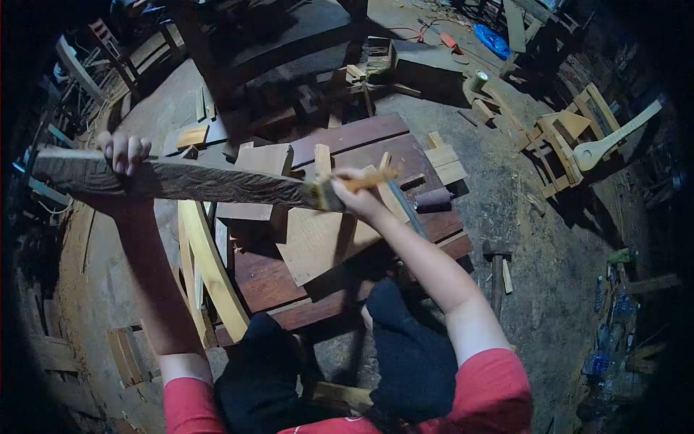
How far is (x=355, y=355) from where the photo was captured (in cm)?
57.9

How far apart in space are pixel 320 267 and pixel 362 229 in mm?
131

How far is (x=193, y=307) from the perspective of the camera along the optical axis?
485 millimetres

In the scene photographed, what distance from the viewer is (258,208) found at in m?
0.476

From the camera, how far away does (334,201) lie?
1.302 feet

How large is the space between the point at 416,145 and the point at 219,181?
0.603 meters

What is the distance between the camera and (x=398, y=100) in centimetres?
80.9

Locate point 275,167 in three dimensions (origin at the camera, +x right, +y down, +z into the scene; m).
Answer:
(-0.183, -0.139, 0.528)

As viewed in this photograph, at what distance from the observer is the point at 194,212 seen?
20.03 inches

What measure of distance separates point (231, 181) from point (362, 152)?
47.8 centimetres

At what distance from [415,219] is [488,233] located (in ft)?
1.122

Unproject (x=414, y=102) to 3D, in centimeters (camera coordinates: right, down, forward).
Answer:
(28.1, -50.4, 81.0)

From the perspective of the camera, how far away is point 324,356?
580 millimetres

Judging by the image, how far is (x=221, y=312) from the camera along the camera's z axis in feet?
1.482

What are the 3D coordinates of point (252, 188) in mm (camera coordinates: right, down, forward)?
(-127, -45, 274)

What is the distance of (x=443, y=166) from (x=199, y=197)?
2.314ft

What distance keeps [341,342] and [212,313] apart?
397 mm

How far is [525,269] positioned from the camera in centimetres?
65.4
